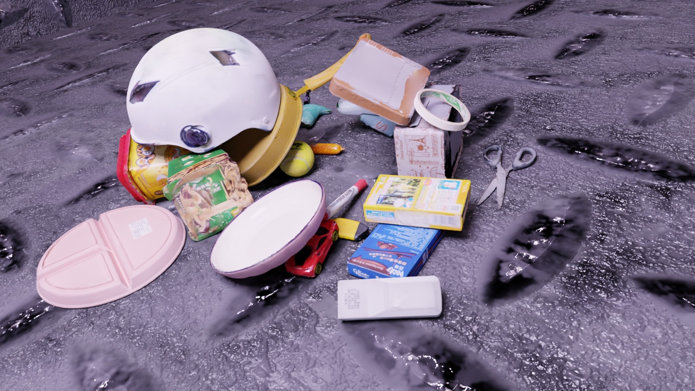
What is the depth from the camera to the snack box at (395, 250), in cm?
69.5
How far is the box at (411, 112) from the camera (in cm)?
80.2
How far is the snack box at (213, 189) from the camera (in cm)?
80.1
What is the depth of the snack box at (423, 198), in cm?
71.9
